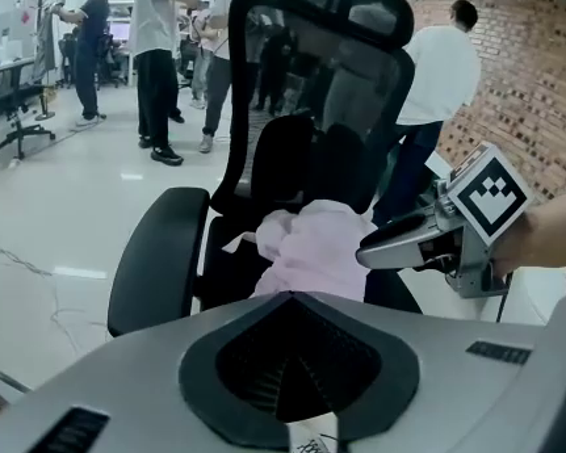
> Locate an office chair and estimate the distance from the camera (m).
x=323, y=121, 0.43 meters
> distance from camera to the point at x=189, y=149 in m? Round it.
1.69 meters
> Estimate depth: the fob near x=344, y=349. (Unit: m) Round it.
I can't find the fob in this picture.
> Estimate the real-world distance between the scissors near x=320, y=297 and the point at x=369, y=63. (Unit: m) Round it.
I don't see the scissors anywhere in the frame.
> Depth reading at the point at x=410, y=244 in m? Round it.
0.19 meters
